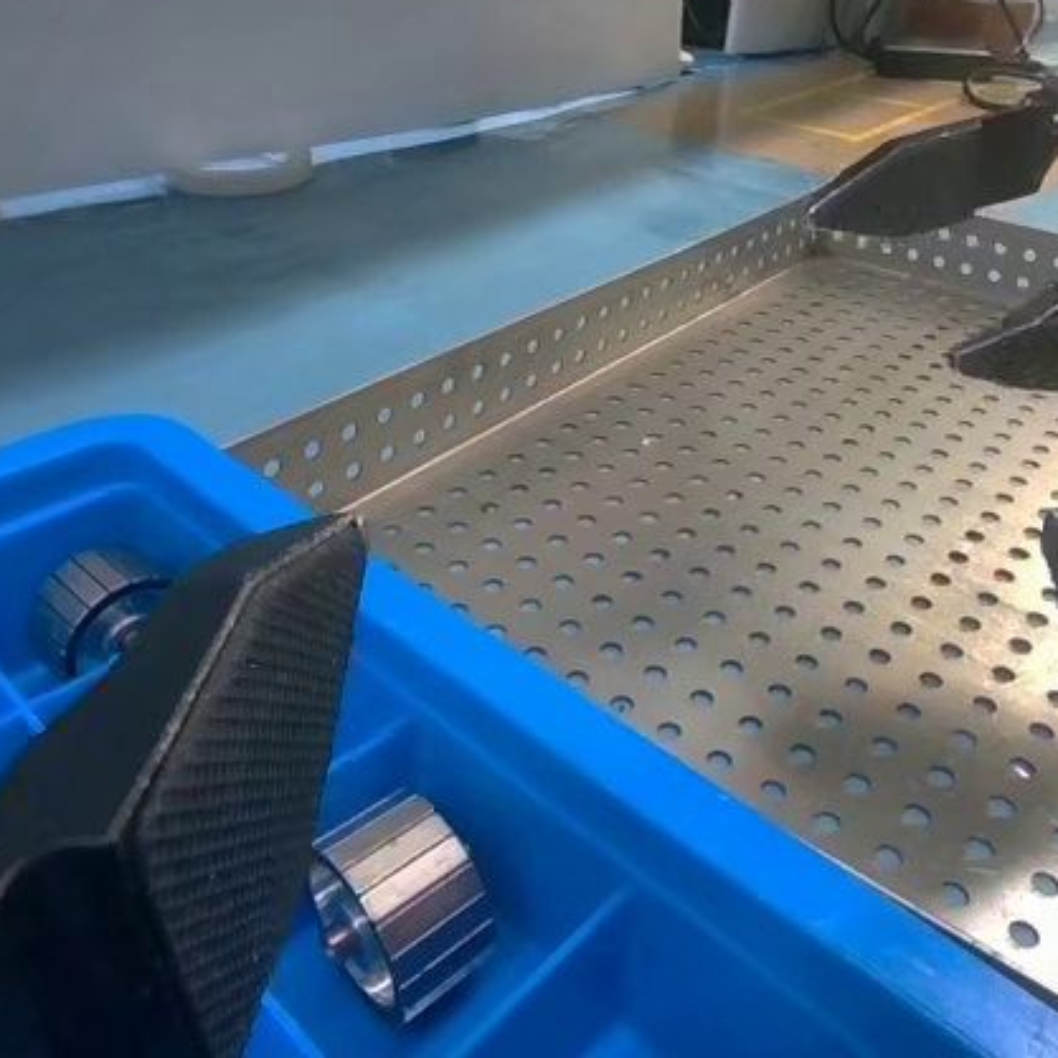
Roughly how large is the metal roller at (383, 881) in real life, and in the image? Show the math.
True size ≈ 3.4 cm
Endpoints: (346, 825), (453, 985)
Apparent size = √((453 - 346)² + (985 - 825)²) = 192 px
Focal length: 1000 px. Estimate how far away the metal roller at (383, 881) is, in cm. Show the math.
Depth = focal length · true size / apparent size = 1000 · 3.4 / 192 = 17.7 cm
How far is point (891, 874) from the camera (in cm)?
20.9
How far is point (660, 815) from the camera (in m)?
0.158
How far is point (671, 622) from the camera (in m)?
0.280
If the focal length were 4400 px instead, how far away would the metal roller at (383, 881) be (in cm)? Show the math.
Depth = focal length · true size / apparent size = 4400 · 3.4 / 192 = 77.9 cm
